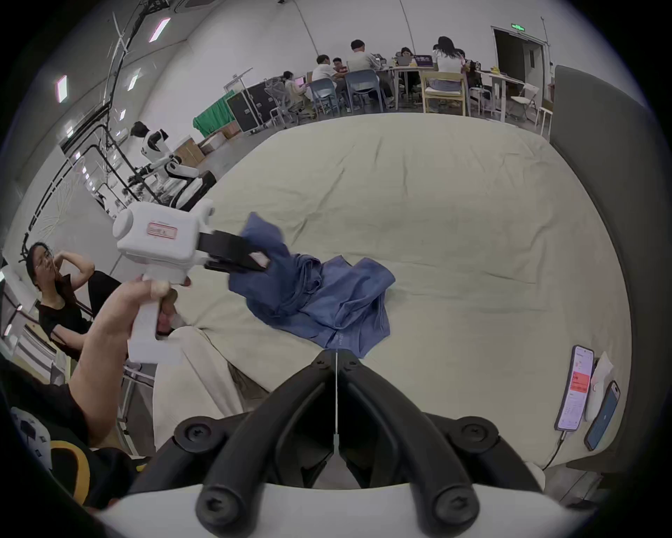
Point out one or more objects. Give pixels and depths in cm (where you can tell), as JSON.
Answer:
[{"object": "person", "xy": [54, 283]}, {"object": "shirt", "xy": [326, 298], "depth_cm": 37.4}, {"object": "grey headboard", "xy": [611, 181]}]

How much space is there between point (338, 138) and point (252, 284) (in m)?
0.926

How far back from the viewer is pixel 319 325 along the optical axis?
1.192 ft

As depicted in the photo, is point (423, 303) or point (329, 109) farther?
point (329, 109)

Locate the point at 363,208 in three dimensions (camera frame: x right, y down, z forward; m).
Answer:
(0.074, -0.165, 0.519)

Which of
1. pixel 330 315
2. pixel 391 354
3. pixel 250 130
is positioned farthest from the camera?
pixel 250 130

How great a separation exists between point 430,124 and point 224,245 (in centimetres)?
109.4

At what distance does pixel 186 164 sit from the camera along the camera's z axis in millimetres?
4660

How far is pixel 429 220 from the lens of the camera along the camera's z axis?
43.6cm

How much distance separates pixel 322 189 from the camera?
0.626 meters

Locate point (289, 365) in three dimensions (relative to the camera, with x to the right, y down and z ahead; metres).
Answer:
(-0.087, 0.180, 0.341)

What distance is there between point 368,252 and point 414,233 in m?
0.116

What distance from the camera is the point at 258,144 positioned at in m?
3.363

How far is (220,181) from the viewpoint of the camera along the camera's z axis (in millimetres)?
1097

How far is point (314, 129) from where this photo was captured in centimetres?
113.1

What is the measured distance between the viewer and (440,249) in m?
0.386

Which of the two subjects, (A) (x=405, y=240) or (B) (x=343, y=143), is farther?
(B) (x=343, y=143)

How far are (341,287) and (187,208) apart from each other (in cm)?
259.7
